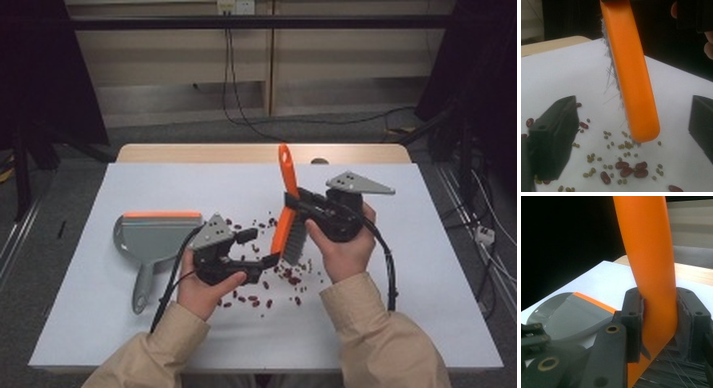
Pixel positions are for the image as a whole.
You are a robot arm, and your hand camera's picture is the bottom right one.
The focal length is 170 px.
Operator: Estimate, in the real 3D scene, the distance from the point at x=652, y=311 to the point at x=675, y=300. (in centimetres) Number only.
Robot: 1.4
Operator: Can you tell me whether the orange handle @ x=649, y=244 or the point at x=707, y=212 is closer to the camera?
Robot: orange handle @ x=649, y=244
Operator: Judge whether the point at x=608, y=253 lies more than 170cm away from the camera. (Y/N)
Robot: N
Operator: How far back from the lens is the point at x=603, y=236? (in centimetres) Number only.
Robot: 104.1
